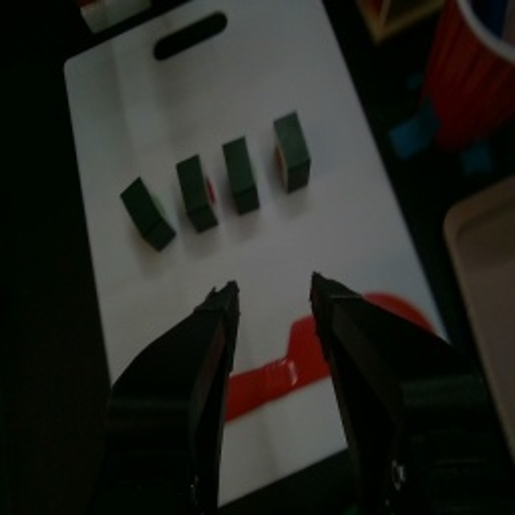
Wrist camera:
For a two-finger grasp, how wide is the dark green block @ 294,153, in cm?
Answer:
2.2 centimeters
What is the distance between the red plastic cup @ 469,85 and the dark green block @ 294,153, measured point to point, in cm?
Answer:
12.0 centimeters
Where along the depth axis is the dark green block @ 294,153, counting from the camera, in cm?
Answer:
24.7 centimeters
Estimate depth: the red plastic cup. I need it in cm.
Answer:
20.4 centimeters
